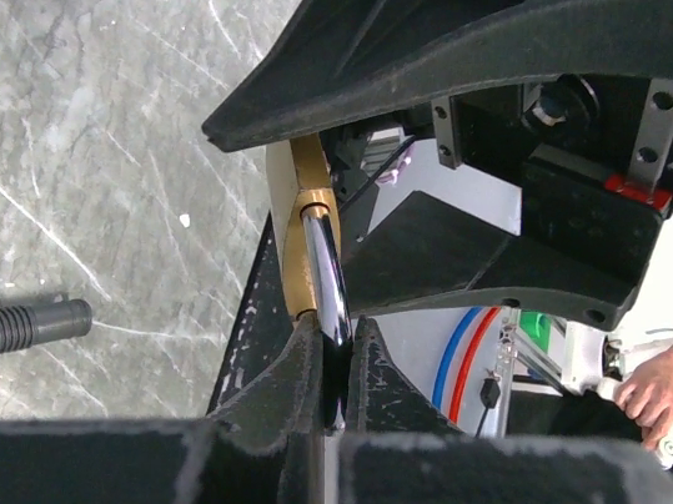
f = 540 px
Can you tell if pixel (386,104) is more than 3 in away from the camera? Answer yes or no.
yes
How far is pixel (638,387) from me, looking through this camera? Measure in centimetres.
Maybe 93.8 cm.
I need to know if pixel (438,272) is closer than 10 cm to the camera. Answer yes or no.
no
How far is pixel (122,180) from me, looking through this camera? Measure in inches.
The camera is 14.7 in from pixel (122,180).
